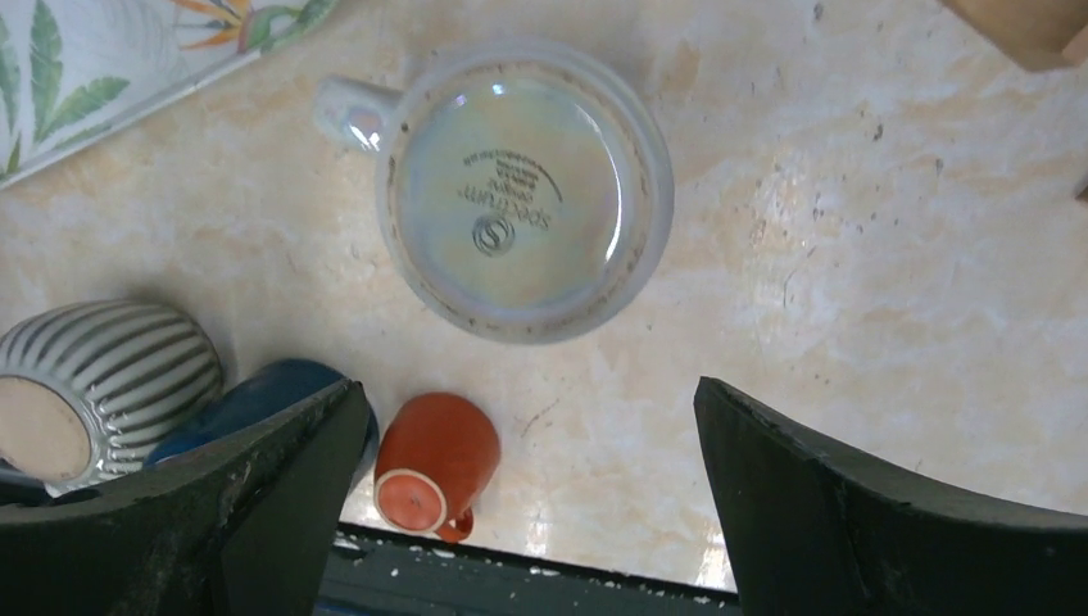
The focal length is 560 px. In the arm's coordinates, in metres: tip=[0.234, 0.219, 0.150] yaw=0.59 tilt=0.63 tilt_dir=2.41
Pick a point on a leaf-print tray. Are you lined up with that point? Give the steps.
Leaf-print tray: at (103, 58)
Spot straight below the gripper: (581, 283)
Error right in the image ≈ -0.243 m
Error up in the image ≈ 0.108 m
Image right, in the arm's axes = (cos(yaw), sin(yaw)) = (cos(0.59), sin(0.59)) = (0.831, 0.556)
Image up, in the arm's axes = (-sin(yaw), cos(yaw)) = (-0.556, 0.831)
Move = error right · image right + error up · image up = -0.243 · (0.831, 0.556) + 0.108 · (-0.556, 0.831) = (-0.262, -0.045) m
New position = tip + move = (0.234, 0.219) + (-0.262, -0.045) = (-0.028, 0.174) m
Length of the move = √((-0.262)² + (-0.045)²) = 0.266 m
Lined up (within 0.02 m)? 0.266 ≥ 0.02, so no
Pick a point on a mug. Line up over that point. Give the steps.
Mug: at (436, 465)
Spot straight below the gripper: (581, 283)
Error right in the image ≈ -0.064 m
Error up in the image ≈ -0.085 m
Image right, in the arm's axes = (cos(yaw), sin(yaw)) = (cos(0.59), sin(0.59)) = (0.831, 0.556)
Image up, in the arm's axes = (-sin(yaw), cos(yaw)) = (-0.556, 0.831)
Move = error right · image right + error up · image up = -0.064 · (0.831, 0.556) + (-0.085) · (-0.556, 0.831) = (-0.006, -0.106) m
New position = tip + move = (0.234, 0.219) + (-0.006, -0.106) = (0.228, 0.113) m
Length of the move = √((-0.006)² + (-0.106)²) = 0.106 m
Already lined up (within 0.02 m)? 0.106 ≥ 0.02, so no
